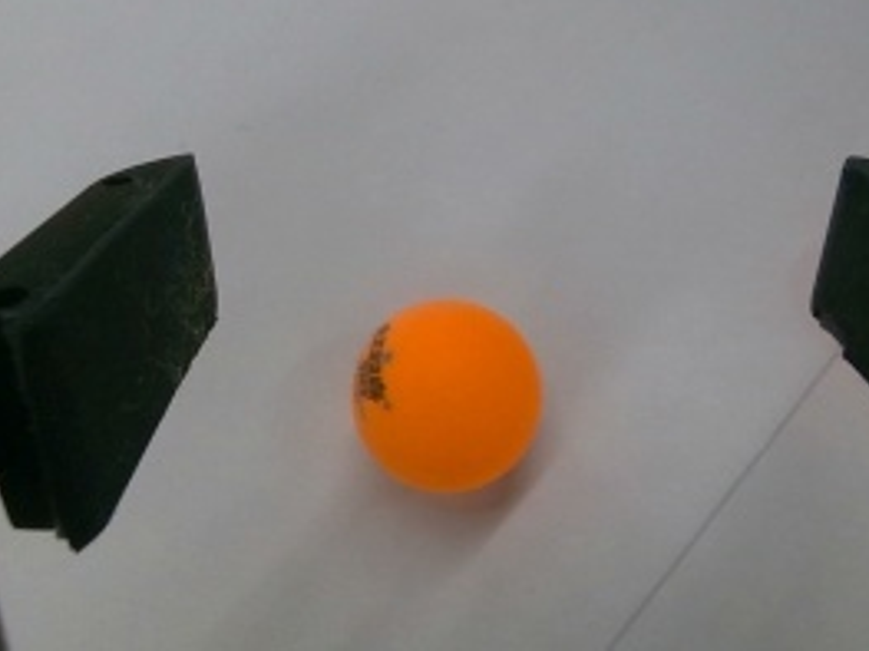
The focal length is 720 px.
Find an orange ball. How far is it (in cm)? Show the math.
Location: (447, 388)
Endpoints: (447, 302), (447, 490)
Span in pixels = 490 - 302 = 188 px
Physical span: about 3.7 cm
Depth = focal length * physical span / span in pixels = 720 * 3.7 / 188 = 14.2 cm
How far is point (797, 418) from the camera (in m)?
0.17
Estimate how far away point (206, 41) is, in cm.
22.4
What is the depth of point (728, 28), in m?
0.23
